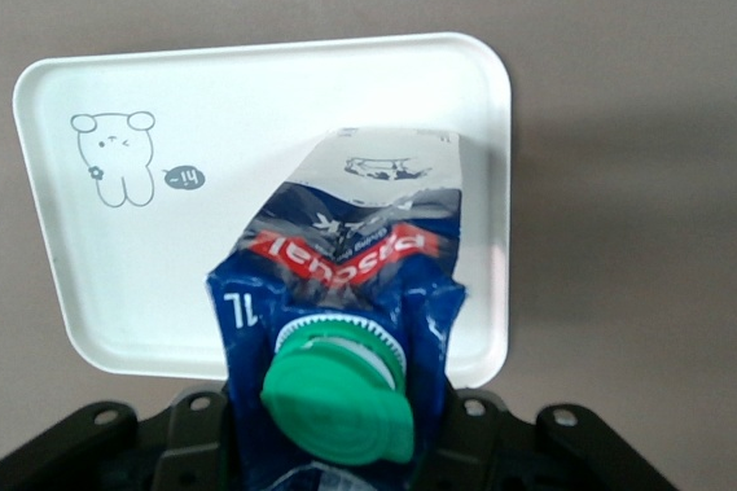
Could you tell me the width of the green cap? 0.030 m
